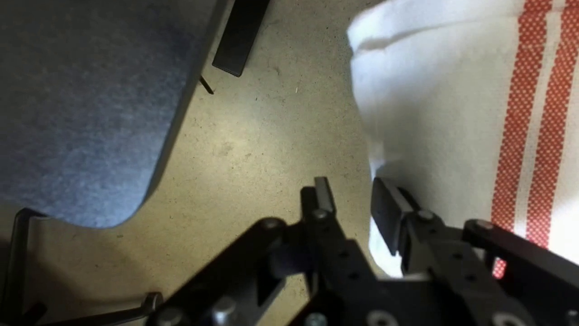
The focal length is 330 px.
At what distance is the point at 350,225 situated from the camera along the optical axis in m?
1.048

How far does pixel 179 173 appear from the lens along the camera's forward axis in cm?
100.6

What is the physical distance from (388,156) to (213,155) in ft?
2.858

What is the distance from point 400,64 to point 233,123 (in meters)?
0.839

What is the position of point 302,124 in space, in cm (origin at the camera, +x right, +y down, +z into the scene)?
(3.9, -11.2, 95.2)

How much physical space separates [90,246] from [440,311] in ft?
4.019

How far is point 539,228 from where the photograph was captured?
14.1 centimetres

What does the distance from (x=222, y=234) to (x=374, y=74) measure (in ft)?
3.228

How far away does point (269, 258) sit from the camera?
0.108m

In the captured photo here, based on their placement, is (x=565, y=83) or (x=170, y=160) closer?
(x=565, y=83)

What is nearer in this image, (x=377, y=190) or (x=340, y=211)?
(x=377, y=190)

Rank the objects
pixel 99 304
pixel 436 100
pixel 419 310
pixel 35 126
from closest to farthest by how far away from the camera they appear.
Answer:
1. pixel 419 310
2. pixel 35 126
3. pixel 436 100
4. pixel 99 304

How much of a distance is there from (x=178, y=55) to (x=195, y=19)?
0.012 m

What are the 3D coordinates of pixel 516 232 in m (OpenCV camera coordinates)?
(0.098, 0.030, 0.142)

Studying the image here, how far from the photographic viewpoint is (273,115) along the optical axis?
94.2 cm

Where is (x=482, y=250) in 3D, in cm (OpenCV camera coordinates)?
(6.8, 3.1, 11.7)

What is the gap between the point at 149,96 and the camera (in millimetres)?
111

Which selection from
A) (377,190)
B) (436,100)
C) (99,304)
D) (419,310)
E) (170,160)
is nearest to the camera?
(419,310)

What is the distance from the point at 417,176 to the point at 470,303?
0.078 meters

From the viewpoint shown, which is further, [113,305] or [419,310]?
[113,305]

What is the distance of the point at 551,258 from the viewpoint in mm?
104

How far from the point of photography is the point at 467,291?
0.274 feet

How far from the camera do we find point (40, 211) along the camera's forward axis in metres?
0.122
